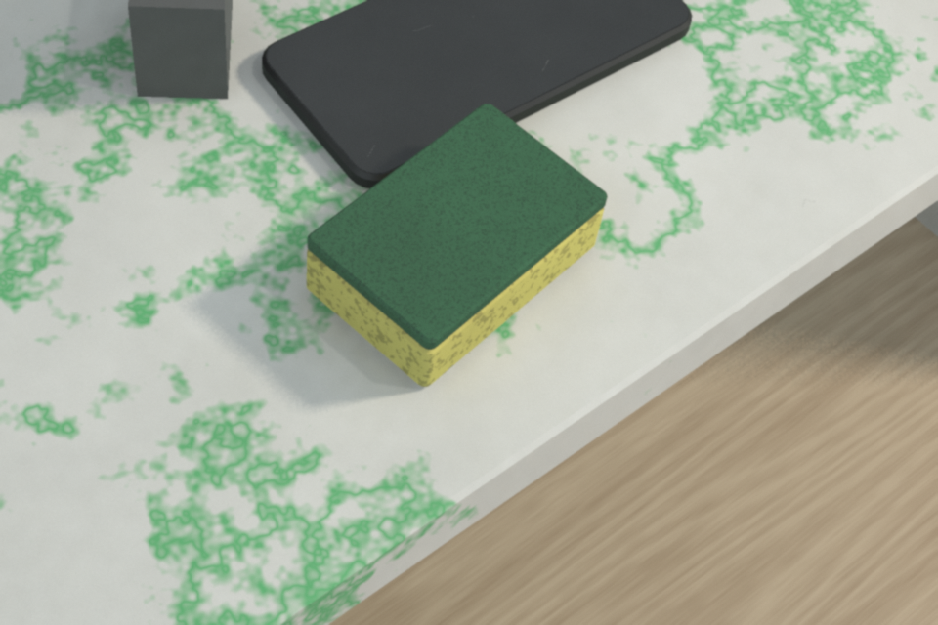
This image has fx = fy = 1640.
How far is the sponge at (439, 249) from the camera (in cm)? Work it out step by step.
Real size ≈ 9.3 cm
Edges: (350, 326), (554, 152)
Size in pixels = √((554 - 350)² + (326 - 152)²) = 268 px
Depth = focal length × real size / size in pixels = 1640 × 9.3 / 268 = 56.9 cm
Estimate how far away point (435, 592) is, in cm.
122.6
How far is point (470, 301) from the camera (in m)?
0.530
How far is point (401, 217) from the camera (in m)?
0.547
